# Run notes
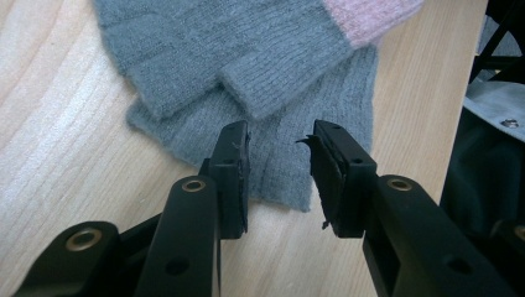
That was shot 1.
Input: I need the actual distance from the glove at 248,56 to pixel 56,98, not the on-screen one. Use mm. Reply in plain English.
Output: approx 84 millimeters
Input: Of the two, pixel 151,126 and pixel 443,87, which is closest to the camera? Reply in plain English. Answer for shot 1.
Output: Closer: pixel 151,126
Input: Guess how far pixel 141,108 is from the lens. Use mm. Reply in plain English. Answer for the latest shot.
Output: I'd say 114 millimeters.
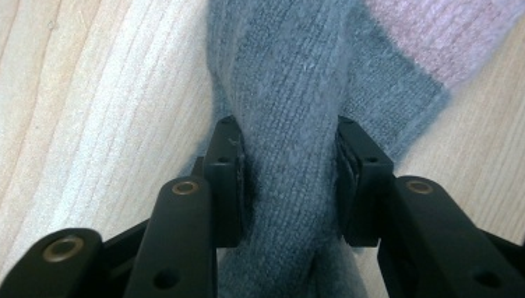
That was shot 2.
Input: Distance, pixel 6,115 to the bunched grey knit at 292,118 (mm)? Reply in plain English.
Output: I get 113 millimeters.
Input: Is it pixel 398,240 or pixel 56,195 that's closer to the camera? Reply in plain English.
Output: Pixel 398,240 is closer.
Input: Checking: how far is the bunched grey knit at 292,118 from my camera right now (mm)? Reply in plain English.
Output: The bunched grey knit at 292,118 sits about 84 millimeters away.
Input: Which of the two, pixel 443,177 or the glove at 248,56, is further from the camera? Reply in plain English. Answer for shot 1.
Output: I'd go with pixel 443,177.
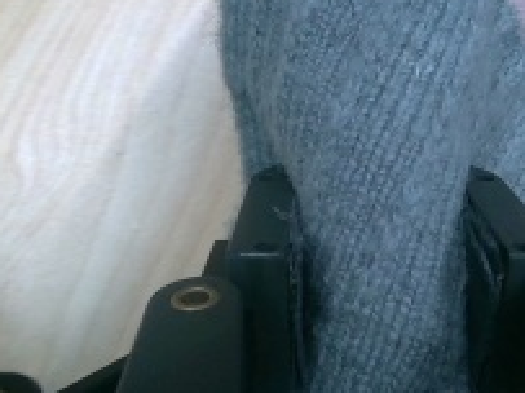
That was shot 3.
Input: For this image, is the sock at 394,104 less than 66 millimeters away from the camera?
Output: Nope.
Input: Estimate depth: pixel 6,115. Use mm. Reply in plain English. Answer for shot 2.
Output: Roughly 117 millimeters from the viewpoint.
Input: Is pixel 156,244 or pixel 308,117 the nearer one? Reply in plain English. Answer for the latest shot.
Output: Looks like pixel 308,117.
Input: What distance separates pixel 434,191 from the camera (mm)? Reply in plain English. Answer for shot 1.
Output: Maybe 166 millimeters.
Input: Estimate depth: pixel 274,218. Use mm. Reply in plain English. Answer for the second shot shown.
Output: Roughly 86 millimeters from the viewpoint.
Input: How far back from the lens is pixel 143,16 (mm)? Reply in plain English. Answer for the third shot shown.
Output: The depth is 231 millimeters.
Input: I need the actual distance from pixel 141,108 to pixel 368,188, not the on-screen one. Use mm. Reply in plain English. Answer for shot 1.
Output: The distance is about 94 millimeters.
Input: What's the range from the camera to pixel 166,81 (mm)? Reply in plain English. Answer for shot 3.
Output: Pixel 166,81 sits about 225 millimeters away.
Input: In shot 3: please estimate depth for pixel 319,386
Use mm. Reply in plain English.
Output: Pixel 319,386 sits about 88 millimeters away.
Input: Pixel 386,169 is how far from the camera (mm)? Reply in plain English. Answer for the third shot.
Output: Roughly 89 millimeters.
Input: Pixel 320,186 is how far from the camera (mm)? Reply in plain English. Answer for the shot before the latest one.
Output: Close to 85 millimeters.
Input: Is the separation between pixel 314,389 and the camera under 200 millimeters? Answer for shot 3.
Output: Yep.
